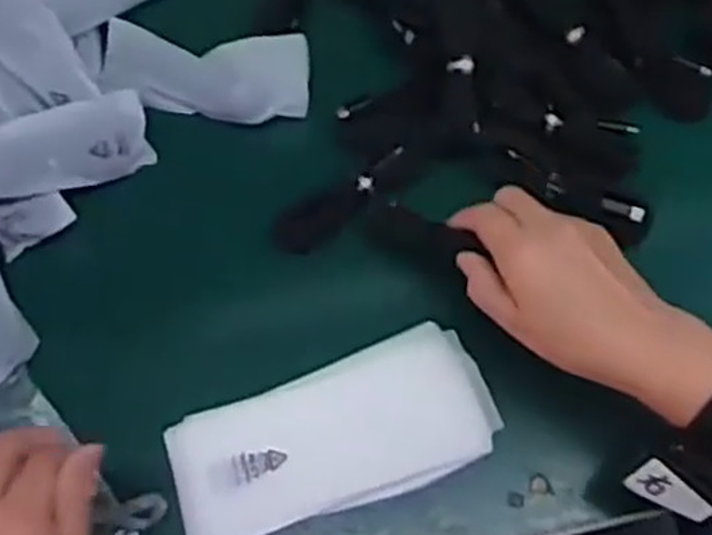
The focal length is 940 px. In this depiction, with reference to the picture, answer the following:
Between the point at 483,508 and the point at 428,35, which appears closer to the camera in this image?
the point at 483,508

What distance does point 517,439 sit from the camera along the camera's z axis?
0.548 m

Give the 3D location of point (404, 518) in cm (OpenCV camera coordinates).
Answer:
(2.7, 14.1, 53.4)

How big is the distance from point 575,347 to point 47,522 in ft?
0.889

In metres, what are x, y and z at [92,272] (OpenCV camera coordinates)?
(-0.172, 0.003, 0.609)

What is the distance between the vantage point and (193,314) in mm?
603

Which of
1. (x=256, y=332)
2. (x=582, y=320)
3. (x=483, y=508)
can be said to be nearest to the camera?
(x=582, y=320)

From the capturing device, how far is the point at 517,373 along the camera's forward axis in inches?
22.06

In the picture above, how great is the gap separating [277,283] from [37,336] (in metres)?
0.155

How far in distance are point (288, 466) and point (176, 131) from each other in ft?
0.781

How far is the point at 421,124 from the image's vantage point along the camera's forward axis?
606mm

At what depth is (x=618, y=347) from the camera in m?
0.475

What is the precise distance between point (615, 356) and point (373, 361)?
0.147 m

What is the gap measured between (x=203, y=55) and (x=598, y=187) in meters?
0.278

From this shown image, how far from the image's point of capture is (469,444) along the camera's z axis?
54.5 cm

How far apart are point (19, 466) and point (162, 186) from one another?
225 millimetres

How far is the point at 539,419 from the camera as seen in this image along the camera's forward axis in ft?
1.808

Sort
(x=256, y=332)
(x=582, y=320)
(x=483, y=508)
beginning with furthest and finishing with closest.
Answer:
(x=256, y=332)
(x=483, y=508)
(x=582, y=320)

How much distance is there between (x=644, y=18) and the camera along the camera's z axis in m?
0.620

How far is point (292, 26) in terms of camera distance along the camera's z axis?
0.631 meters

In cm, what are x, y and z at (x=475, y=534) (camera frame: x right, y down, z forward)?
(6.7, 14.8, 53.0)

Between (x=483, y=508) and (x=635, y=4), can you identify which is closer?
(x=483, y=508)

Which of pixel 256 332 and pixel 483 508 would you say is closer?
pixel 483 508
